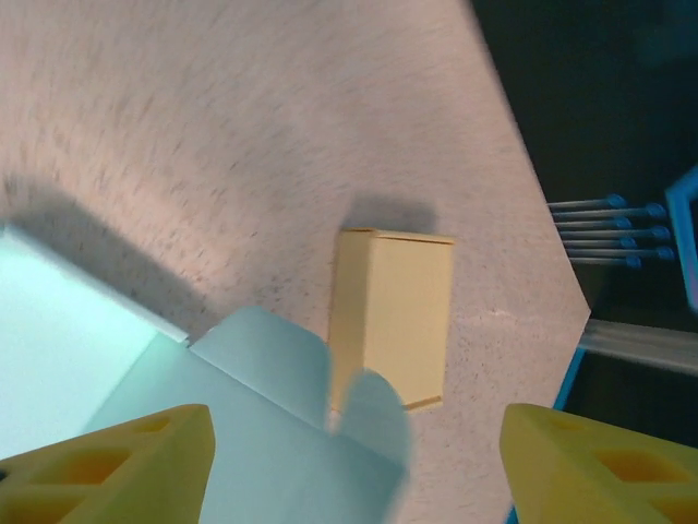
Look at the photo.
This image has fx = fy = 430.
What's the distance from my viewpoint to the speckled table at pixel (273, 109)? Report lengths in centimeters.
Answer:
About 30.8 cm.
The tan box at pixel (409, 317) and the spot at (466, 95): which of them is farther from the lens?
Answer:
Farther: the spot at (466, 95)
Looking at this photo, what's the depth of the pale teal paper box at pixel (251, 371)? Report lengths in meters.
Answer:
Close to 0.211 m.
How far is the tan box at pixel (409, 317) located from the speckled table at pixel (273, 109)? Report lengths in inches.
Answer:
7.6 in or so.
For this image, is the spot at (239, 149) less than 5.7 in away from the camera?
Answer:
nope
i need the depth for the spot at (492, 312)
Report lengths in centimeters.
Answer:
The spot at (492, 312) sits about 51.5 cm away.
